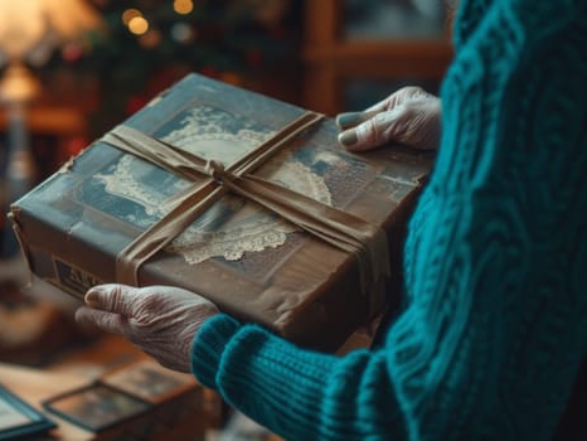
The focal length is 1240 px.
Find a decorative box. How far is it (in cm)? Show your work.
Pixel: (232, 211)
Endpoints: (24, 195), (402, 229)
Apparent size = √((402 - 24)² + (229 - 195)²) = 380 px
Actual size ≈ 34.7 cm
Depth = focal length · actual size / apparent size = 1240 · 34.7 / 380 = 113.2 cm
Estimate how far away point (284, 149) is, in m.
1.19
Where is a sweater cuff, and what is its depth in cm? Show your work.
Pixel: (212, 347)
Endpoints: (199, 382), (224, 314)
Apparent size = √((224 - 199)² + (382 - 314)²) = 72 px
Actual size ≈ 6.0 cm
Depth = focal length · actual size / apparent size = 1240 · 6.0 / 72 = 103.3 cm
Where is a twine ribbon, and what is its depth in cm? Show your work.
Pixel: (252, 190)
Endpoints: (101, 140), (383, 233)
Apparent size = √((383 - 101)² + (233 - 140)²) = 297 px
Actual size ≈ 26.9 cm
Depth = focal length · actual size / apparent size = 1240 · 26.9 / 297 = 112.3 cm
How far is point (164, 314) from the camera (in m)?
1.07
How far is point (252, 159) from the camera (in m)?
1.17
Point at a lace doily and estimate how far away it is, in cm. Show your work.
Pixel: (228, 212)
Endpoints: (95, 177), (329, 204)
Apparent size = √((329 - 95)² + (204 - 177)²) = 236 px
Actual size ≈ 21.9 cm
Depth = focal length · actual size / apparent size = 1240 · 21.9 / 236 = 115.1 cm
